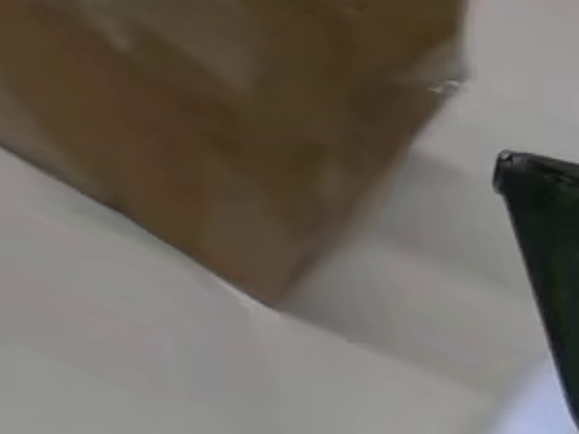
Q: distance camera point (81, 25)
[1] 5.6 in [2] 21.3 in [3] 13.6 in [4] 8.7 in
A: [4] 8.7 in
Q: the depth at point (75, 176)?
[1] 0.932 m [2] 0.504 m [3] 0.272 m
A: [3] 0.272 m
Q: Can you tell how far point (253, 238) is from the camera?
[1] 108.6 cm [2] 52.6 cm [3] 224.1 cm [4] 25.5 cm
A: [4] 25.5 cm
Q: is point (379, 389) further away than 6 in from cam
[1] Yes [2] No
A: [1] Yes
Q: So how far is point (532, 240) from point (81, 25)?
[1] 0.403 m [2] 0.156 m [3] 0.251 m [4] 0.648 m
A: [2] 0.156 m
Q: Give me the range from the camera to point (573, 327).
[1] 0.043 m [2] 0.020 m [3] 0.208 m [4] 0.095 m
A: [4] 0.095 m
